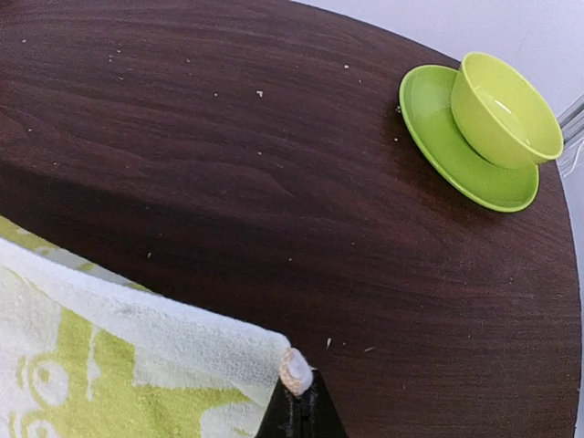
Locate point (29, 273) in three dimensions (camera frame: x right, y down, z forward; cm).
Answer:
(-13.9, 2.9, 11.8)

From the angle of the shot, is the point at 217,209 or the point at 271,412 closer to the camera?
the point at 271,412

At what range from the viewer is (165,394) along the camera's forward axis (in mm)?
122

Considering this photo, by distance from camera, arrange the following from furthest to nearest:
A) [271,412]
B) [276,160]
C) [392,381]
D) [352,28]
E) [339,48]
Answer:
[352,28], [339,48], [276,160], [392,381], [271,412]

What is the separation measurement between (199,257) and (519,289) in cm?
22.7

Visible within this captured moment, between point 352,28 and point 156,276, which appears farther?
point 352,28

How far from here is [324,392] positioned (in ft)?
0.246

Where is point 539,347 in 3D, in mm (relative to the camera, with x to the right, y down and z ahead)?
(189, 101, 173)

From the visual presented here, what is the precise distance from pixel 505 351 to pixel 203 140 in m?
0.252

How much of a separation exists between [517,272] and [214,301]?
0.716ft

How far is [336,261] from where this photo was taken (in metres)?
0.173

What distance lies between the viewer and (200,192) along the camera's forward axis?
0.174 m

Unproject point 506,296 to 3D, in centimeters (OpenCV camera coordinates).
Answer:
(15.4, 5.8, 18.5)

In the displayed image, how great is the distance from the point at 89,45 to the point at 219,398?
0.300 m

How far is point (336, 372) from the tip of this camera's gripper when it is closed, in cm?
6.5

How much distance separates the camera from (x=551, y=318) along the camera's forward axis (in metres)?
0.185

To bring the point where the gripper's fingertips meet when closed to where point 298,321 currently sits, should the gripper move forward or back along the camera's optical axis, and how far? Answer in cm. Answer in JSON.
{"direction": "forward", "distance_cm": 6.3}

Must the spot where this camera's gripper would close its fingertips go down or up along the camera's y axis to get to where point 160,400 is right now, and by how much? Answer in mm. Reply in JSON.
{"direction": "down", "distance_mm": 33}

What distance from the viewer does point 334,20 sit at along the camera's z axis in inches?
10.90

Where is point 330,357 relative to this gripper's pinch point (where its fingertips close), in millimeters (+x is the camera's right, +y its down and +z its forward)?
(16, 19, 59)

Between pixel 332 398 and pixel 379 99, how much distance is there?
0.218 metres

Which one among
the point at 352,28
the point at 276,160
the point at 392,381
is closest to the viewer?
the point at 392,381

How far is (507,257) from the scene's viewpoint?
0.651ft

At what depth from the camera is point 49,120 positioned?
0.173m

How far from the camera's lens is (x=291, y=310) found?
0.516 ft

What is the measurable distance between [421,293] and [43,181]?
25.3 centimetres

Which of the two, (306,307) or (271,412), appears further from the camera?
(306,307)
